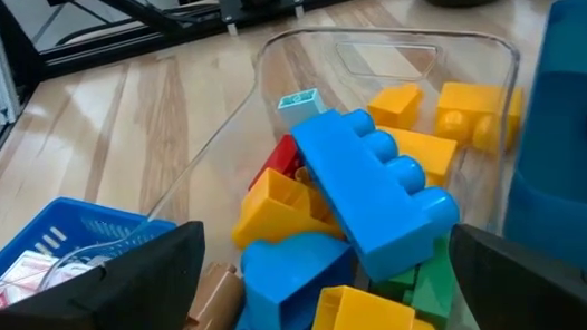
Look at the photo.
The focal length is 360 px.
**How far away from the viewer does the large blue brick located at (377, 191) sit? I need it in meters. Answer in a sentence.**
Judging by eye, the large blue brick located at (377, 191) is 0.204 metres from the camera.

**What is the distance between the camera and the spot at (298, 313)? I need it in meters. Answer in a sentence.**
Measured from the camera, the spot at (298, 313) is 0.194 metres away.

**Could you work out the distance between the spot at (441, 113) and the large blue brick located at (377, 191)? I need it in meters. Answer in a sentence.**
Going straight from the spot at (441, 113) to the large blue brick located at (377, 191) covers 0.146 metres.

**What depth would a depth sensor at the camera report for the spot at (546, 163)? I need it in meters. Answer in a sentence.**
The z-distance from the camera to the spot at (546, 163) is 0.282 metres.

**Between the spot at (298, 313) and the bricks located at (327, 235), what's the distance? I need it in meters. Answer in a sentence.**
The spot at (298, 313) and the bricks located at (327, 235) are 0.051 metres apart.

